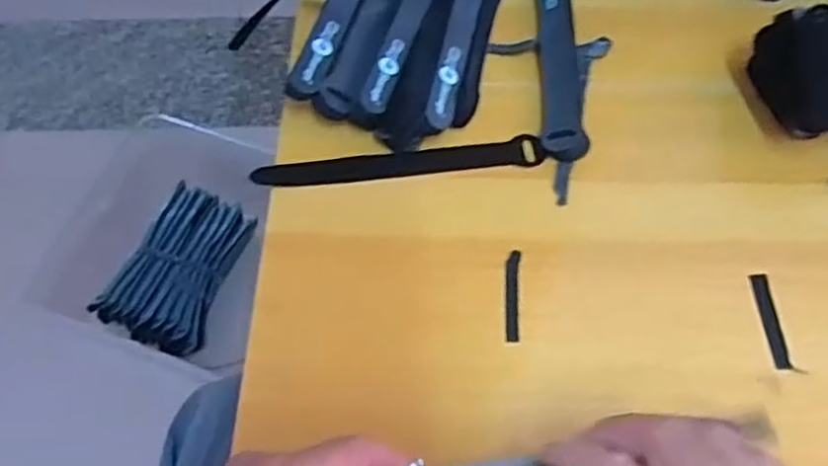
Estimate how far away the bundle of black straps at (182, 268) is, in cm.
93.8
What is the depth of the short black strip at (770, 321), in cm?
43.6
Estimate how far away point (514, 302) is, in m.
0.442
